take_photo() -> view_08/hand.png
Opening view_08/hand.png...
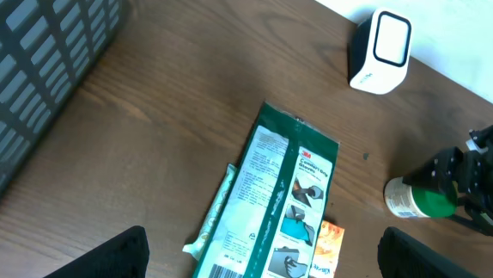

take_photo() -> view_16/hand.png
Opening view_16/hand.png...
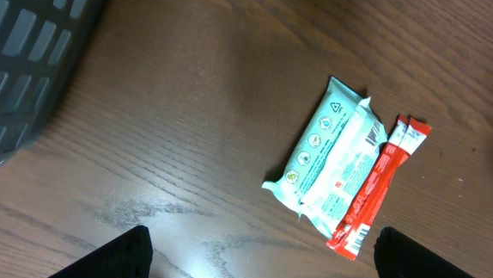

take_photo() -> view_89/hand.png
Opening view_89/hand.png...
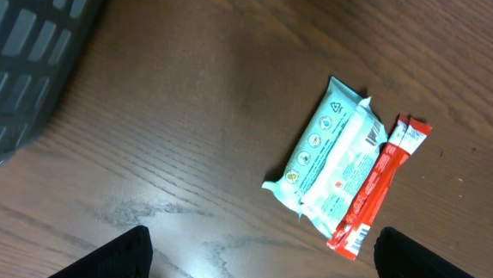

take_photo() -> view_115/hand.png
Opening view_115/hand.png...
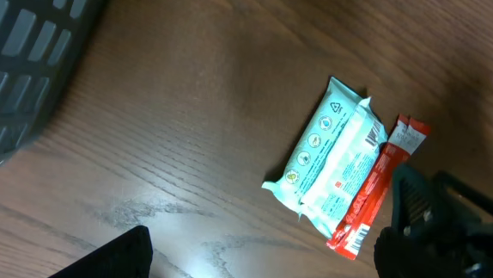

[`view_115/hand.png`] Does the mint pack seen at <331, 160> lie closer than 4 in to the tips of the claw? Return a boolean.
false
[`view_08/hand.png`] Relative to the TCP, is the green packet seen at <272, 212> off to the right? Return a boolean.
true
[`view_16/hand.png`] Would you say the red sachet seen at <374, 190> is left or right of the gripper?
Right, judging by the image.
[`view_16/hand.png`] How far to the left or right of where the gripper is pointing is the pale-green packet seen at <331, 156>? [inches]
About 2.5 in to the right, I think.
